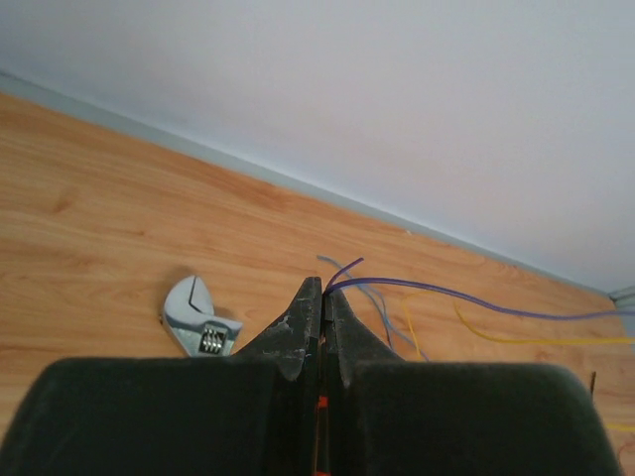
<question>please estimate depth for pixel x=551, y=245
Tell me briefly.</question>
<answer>Maybe 0.64 meters.</answer>
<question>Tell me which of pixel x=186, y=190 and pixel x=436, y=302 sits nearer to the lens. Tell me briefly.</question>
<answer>Going with pixel x=186, y=190.</answer>
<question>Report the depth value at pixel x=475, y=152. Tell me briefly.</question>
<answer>Roughly 0.43 meters.</answer>
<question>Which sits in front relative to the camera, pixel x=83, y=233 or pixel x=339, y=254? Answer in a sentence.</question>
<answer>The nearer one is pixel x=83, y=233.</answer>
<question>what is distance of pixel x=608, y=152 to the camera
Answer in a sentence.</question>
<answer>It's roughly 0.44 meters from the lens.</answer>
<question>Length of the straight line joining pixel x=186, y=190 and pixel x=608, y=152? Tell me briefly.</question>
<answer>~0.47 meters</answer>
